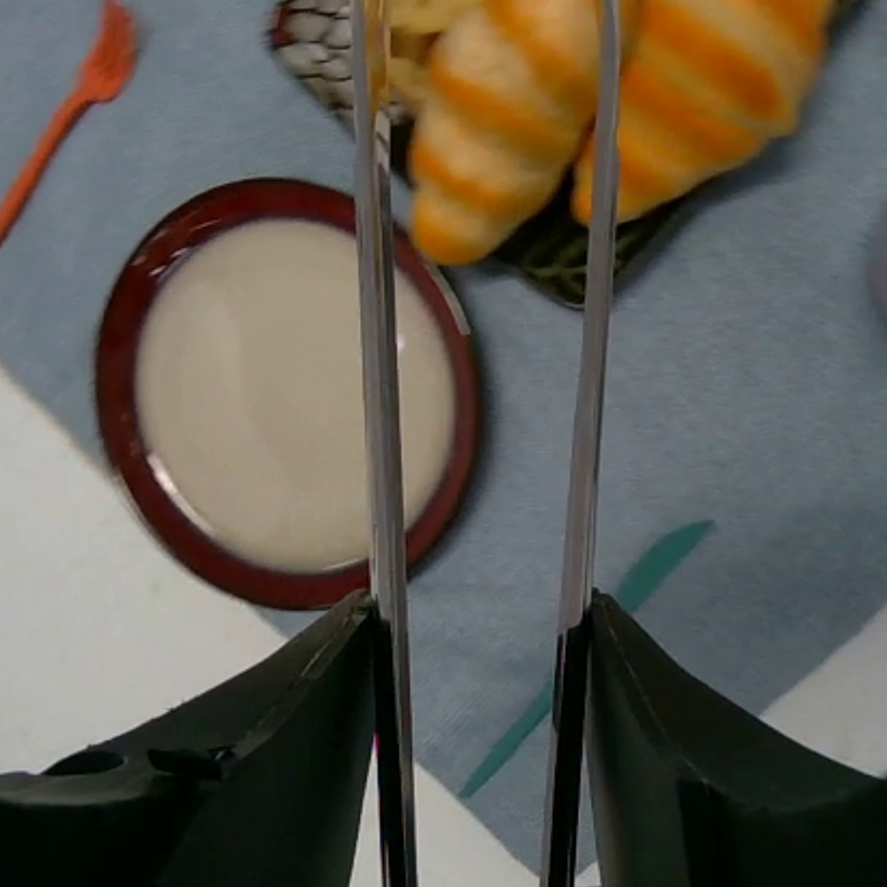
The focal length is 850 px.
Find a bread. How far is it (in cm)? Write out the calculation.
Pixel: (721, 65)
Endpoints: (622, 105), (799, 105)
Size in the image = 799 − 622 = 177 px
Real size ≈ 6.2 cm
Depth = focal length × real size / size in the image = 850 × 6.2 / 177 = 29.8 cm
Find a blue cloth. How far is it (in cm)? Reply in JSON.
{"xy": [765, 419], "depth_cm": 36.3}
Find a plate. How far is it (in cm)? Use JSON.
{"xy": [227, 350], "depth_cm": 41.5}
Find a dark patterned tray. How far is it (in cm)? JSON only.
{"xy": [309, 26], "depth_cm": 35.8}
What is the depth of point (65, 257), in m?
0.431
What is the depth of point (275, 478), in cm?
42.2
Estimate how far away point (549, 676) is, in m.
0.412
